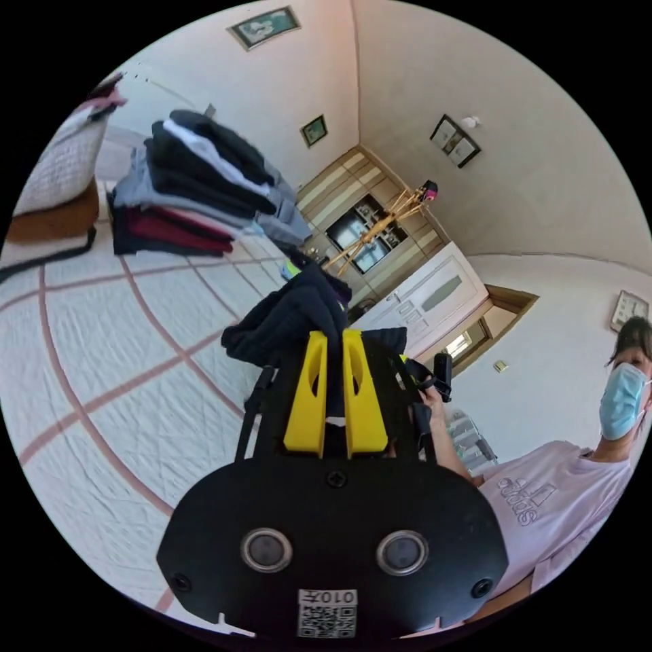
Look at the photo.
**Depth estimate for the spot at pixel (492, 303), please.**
It's roughly 251.2 centimeters from the lens.

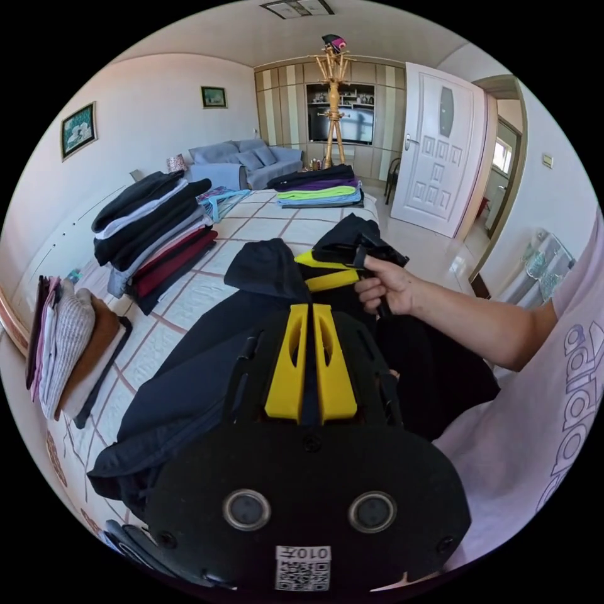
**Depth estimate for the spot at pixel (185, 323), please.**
It's roughly 45.0 centimeters from the lens.

